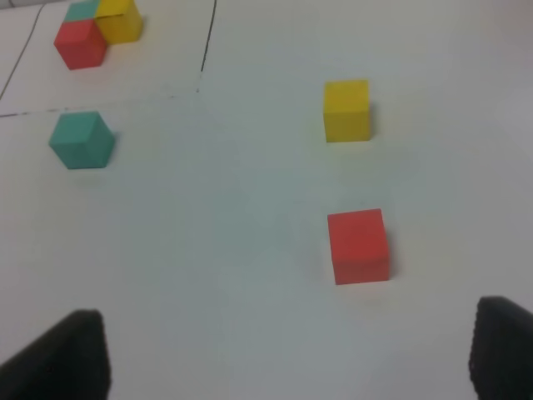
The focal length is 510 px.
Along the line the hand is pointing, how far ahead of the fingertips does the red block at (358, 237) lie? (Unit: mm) 228
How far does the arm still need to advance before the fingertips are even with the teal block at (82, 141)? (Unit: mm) 372
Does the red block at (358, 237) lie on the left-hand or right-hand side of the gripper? right
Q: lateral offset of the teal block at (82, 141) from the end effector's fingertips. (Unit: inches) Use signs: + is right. -7
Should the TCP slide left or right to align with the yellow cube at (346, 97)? right
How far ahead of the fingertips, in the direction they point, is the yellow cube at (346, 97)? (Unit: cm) 35
